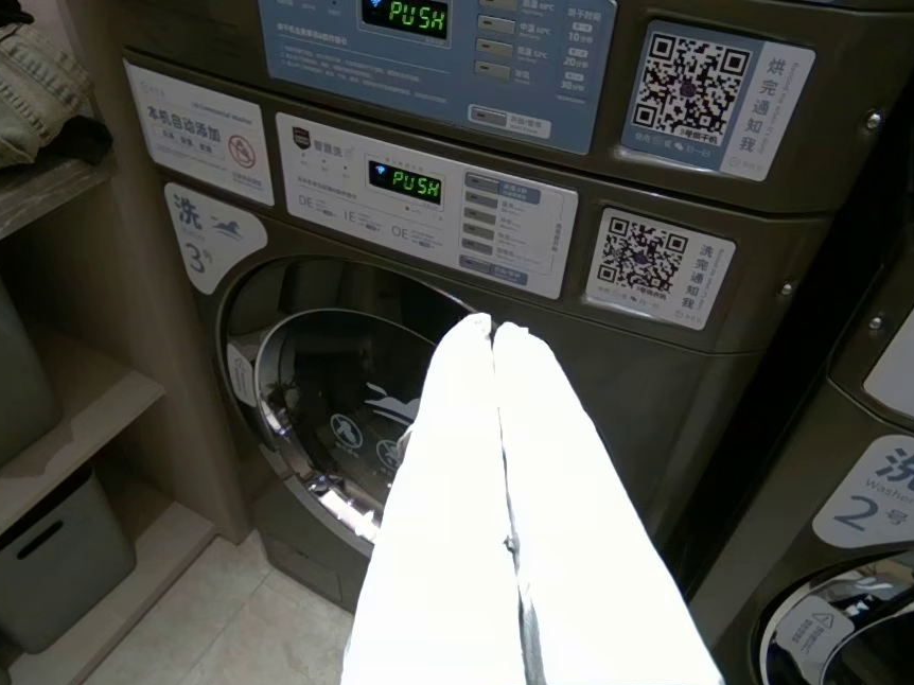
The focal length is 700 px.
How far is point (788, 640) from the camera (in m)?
0.745
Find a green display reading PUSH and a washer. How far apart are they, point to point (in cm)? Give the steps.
Green display reading PUSH: pixel (391, 178), depth ≈ 60.5 cm
Washer: pixel (364, 229), depth ≈ 66.2 cm
Gap across the image ≈ 4.3 cm
Depth gap = 66.2 - 60.5 = 5.7 cm
Total distance = sqrt(gap across the image^2 + depth gap^2) = sqrt(4.3^2 + 5.7^2) = 7.1 cm
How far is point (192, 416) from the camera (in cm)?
115.6
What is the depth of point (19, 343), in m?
0.943
